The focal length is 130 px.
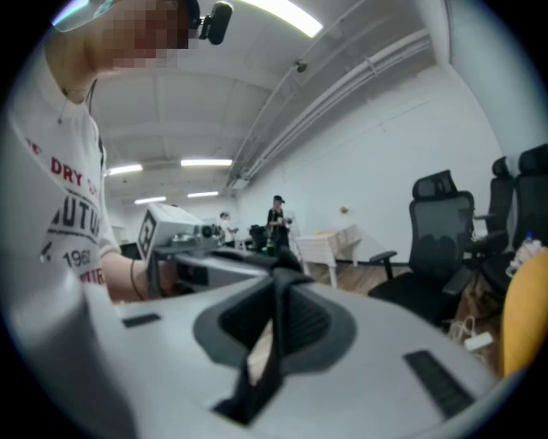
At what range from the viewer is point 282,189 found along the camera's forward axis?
11.316ft

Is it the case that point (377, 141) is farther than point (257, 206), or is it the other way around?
point (257, 206)

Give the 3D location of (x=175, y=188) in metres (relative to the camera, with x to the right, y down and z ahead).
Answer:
(-4.181, -1.186, 4.506)

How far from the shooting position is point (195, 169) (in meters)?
3.86

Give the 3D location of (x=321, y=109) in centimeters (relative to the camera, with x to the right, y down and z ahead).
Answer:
(72.0, -173.1, 166.7)

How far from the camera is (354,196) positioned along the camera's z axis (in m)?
1.93

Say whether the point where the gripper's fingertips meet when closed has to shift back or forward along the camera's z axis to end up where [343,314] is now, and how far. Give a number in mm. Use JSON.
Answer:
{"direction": "back", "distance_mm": 56}

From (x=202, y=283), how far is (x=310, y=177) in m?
2.79

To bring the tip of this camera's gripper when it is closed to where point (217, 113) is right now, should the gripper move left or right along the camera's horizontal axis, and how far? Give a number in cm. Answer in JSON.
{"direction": "left", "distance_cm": 131.6}

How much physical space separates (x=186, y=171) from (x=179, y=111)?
2267mm

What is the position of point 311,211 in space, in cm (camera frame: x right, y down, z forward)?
(75.0, -11.9, 275.5)

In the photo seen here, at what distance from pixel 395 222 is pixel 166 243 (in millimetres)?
2238

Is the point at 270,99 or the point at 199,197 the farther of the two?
the point at 199,197

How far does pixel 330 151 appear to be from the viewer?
7.067 ft

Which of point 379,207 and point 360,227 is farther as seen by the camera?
point 360,227

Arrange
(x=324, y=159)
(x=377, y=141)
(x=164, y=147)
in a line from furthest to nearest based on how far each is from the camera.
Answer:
(x=164, y=147)
(x=324, y=159)
(x=377, y=141)

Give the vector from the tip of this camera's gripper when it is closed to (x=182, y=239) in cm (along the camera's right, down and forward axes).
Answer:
(-11.3, -2.4, 3.7)

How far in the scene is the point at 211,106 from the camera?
2054 mm

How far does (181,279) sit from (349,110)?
2790mm

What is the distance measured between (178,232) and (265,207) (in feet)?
13.64

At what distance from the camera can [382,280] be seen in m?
1.30

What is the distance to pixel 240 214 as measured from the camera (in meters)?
6.20

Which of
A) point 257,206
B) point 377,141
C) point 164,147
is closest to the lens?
point 377,141

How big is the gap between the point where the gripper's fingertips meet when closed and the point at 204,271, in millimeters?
70

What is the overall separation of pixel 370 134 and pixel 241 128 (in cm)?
289.5

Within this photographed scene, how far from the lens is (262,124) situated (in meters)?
2.94

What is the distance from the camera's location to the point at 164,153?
9.106ft
